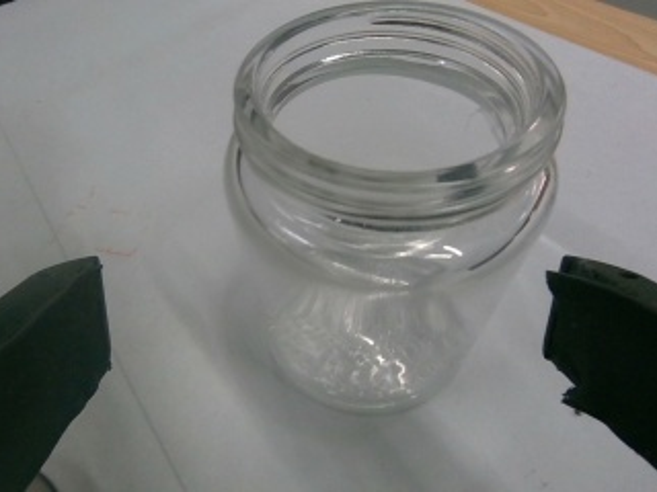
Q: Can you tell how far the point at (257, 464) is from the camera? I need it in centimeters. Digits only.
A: 13.9
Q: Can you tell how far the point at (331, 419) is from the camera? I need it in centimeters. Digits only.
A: 14.7
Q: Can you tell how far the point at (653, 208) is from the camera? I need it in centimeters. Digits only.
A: 20.1
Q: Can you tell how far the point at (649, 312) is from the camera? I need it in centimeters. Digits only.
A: 7.4
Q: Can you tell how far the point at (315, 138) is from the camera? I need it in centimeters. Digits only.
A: 23.2
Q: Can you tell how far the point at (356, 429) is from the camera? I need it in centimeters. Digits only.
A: 14.6
